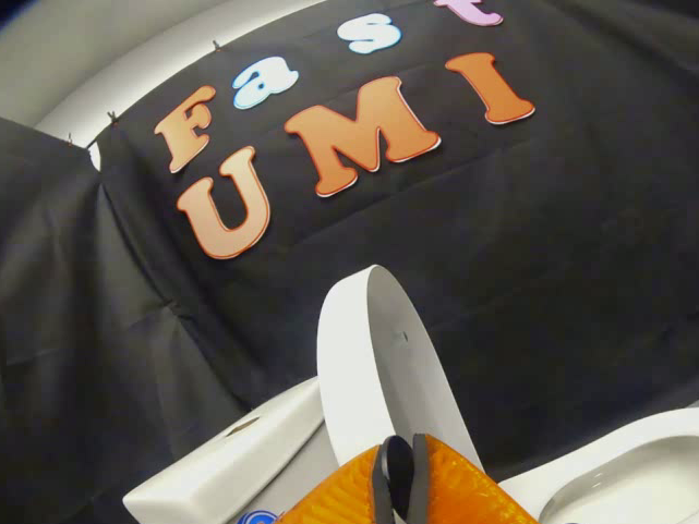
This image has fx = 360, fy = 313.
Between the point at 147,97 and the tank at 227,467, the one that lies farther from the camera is the point at 147,97.
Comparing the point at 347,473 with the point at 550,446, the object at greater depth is the point at 550,446.
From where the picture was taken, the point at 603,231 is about 83.5 cm away.
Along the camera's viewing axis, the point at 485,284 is 90.6 cm out.
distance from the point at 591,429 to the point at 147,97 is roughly 219.7 cm
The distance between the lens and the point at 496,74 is 90.0 cm.
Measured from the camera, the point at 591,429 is 84.2 cm away.
